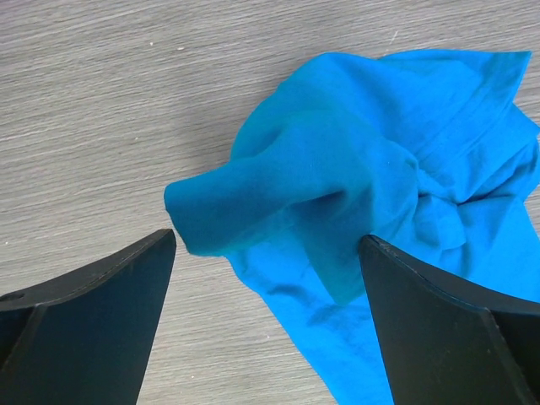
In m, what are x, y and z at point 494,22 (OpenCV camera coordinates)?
(0.160, -0.129, 0.235)

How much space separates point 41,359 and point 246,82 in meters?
0.218

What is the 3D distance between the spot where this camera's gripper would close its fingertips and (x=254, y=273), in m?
0.097

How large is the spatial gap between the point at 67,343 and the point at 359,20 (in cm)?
25.5

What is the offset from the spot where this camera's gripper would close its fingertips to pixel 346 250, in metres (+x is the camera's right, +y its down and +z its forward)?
(0.037, 0.004, 0.002)

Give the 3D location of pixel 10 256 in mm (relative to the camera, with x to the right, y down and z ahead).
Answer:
(-215, 44, 269)

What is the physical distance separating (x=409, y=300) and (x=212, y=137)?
0.193 metres

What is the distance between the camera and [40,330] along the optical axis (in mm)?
64

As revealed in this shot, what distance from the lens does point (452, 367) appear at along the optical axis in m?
0.074

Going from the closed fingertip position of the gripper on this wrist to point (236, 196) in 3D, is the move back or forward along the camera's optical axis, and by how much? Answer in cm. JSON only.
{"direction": "back", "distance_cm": 2.6}

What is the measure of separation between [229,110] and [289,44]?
0.066 m

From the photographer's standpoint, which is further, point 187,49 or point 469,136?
point 187,49

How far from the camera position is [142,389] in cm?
28.6

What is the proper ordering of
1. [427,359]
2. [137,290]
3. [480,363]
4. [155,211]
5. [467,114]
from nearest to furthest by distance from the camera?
[480,363], [427,359], [137,290], [467,114], [155,211]

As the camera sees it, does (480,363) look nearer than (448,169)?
Yes

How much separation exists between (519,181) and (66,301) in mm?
278

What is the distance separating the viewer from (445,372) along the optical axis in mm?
77

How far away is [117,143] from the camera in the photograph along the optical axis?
25.3cm

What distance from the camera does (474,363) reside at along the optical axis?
0.067m

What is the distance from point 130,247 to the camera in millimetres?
120

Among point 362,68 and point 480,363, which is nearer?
point 480,363

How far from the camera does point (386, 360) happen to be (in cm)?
11.5

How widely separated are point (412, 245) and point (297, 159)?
0.275 ft

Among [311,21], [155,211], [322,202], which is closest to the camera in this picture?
[322,202]

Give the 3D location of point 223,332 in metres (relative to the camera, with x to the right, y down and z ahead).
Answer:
(-0.040, 0.110, 0.277)

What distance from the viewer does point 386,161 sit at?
6.00 inches

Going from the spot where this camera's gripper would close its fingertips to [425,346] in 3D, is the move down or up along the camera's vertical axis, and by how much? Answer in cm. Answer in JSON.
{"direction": "down", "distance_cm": 2.0}
